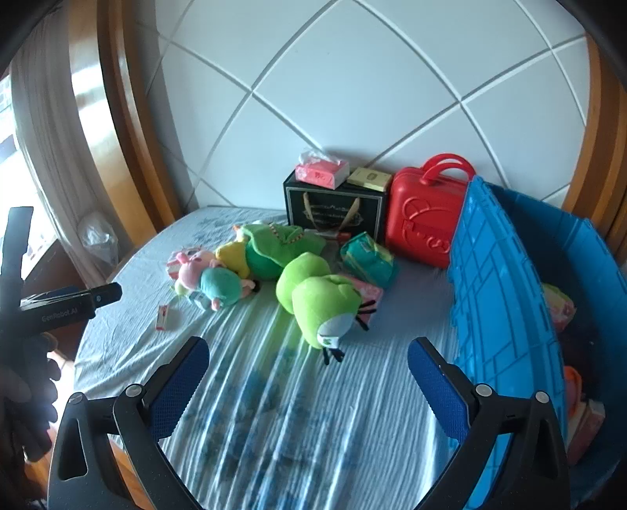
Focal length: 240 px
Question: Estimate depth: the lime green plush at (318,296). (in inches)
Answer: ~17.1 inches

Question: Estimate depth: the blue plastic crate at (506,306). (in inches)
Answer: ~8.9 inches

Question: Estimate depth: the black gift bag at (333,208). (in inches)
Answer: ~25.5 inches

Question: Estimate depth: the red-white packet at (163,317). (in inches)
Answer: ~22.2 inches

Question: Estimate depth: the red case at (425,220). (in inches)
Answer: ~20.9 inches

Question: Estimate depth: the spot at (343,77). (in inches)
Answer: ~19.5 inches

